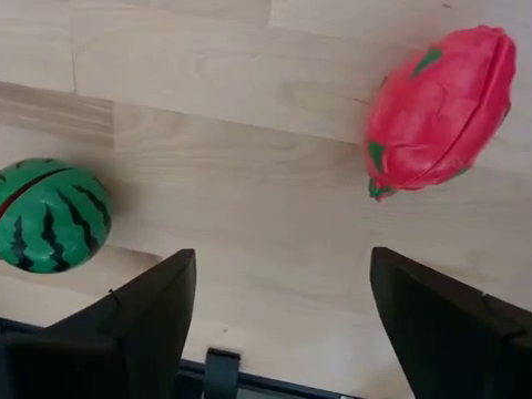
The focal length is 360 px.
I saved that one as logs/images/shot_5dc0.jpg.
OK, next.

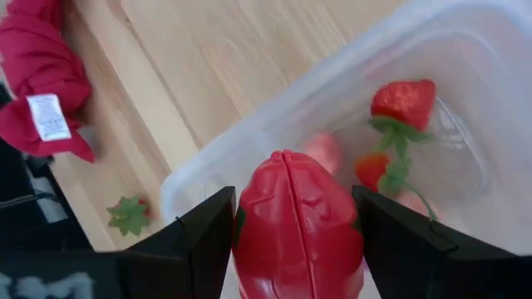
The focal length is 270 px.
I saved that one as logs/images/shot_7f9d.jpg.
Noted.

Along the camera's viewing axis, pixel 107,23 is 256 millimetres out.
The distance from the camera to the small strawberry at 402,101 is 136 millimetres.
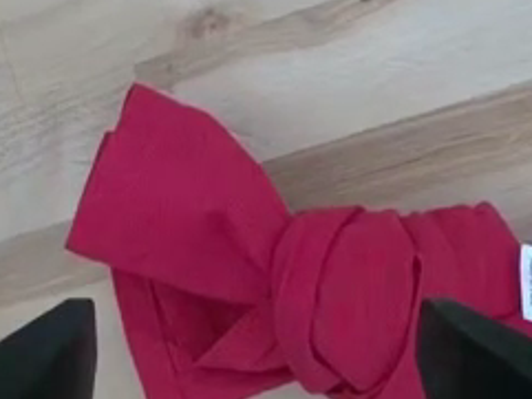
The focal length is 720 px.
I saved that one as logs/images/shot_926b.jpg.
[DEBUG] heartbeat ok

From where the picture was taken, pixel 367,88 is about 261 millimetres away.
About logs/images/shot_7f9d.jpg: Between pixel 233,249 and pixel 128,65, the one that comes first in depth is pixel 233,249.
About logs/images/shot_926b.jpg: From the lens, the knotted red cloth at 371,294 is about 221 millimetres away.
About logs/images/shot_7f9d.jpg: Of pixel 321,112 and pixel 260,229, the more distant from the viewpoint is pixel 321,112.
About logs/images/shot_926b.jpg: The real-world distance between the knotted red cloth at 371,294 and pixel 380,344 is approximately 16 millimetres.
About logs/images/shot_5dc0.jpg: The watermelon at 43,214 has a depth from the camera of 159 millimetres.
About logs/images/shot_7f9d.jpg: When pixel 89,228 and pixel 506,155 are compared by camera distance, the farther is pixel 89,228.
